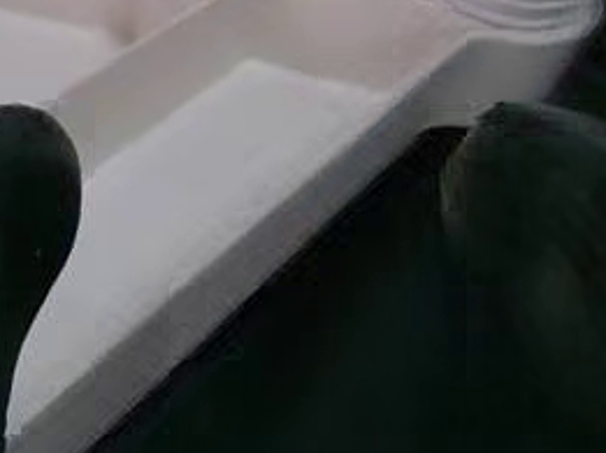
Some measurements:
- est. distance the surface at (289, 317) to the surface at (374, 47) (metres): 0.075
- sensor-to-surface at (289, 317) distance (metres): 0.203
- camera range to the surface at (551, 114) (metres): 0.094
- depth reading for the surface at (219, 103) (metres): 0.212
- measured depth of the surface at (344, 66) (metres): 0.234
